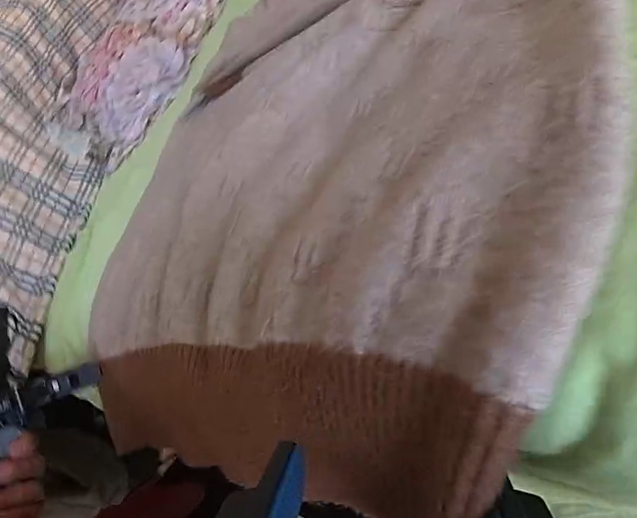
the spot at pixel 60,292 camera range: 61.7 centimeters
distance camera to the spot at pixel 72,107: 75.0 centimeters
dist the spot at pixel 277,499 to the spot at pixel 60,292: 66.0 centimeters
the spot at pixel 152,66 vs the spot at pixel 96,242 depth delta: 16.0 centimeters
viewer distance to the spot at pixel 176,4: 77.5 centimeters
